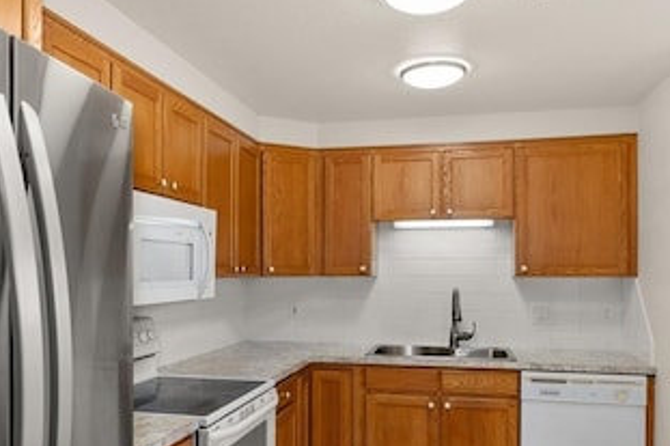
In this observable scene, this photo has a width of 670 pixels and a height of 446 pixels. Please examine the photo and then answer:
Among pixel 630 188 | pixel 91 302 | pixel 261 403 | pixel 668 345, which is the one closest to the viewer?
pixel 91 302

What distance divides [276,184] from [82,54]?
2.12 meters

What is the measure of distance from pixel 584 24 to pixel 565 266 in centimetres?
169

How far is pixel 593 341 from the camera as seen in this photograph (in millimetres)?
4202

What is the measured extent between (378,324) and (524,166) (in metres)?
1.43

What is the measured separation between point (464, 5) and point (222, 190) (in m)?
1.64

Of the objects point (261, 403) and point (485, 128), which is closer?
point (261, 403)

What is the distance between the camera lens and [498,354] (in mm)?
4243

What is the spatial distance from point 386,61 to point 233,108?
1.08 metres

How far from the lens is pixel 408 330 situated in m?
4.46

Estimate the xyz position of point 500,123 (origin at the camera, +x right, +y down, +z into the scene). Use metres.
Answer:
(1.06, -0.62, 4.27)

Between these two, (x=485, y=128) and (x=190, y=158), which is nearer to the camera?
(x=190, y=158)

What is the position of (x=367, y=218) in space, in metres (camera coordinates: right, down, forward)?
(0.21, -0.02, 4.34)

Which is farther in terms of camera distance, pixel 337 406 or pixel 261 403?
pixel 337 406

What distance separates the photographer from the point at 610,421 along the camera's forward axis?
3.59 meters

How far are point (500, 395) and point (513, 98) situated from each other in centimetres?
175

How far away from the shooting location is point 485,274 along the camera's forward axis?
4.38 meters

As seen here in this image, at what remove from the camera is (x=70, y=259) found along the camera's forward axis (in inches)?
44.6

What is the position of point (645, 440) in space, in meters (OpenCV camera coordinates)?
(1.71, 1.21, 3.55)

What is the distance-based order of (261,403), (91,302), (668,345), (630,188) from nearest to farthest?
(91,302) → (261,403) → (668,345) → (630,188)

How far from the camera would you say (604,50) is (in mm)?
3120

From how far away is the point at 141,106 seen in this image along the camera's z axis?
8.79 feet

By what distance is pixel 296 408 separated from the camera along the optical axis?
3632 mm
